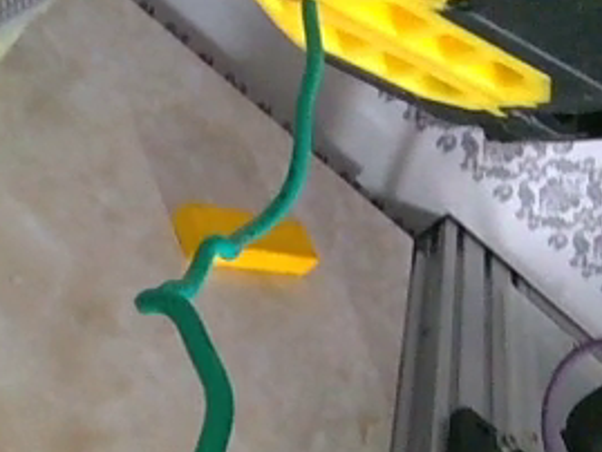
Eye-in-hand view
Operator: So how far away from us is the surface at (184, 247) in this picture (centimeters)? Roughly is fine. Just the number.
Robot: 45
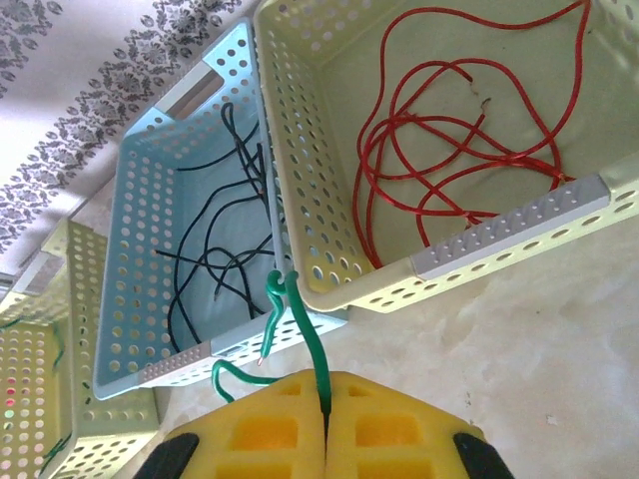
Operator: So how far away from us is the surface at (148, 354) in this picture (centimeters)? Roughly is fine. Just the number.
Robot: 36
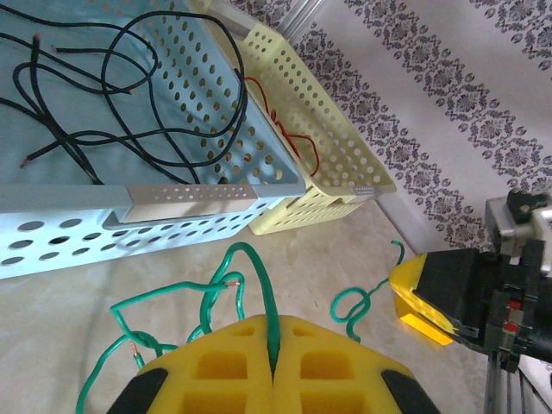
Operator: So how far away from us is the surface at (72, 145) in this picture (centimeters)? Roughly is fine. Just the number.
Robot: 23
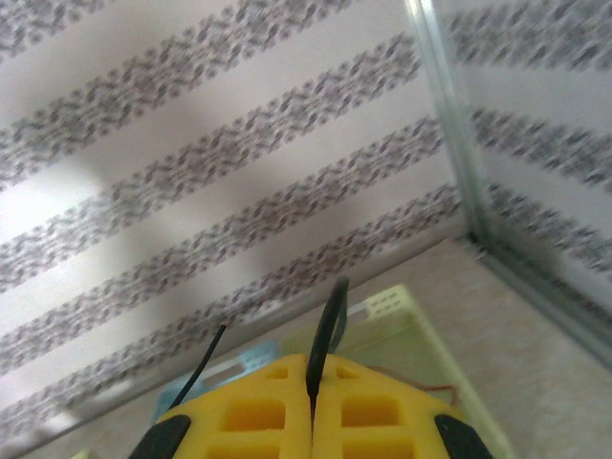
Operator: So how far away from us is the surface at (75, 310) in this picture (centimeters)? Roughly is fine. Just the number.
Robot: 65
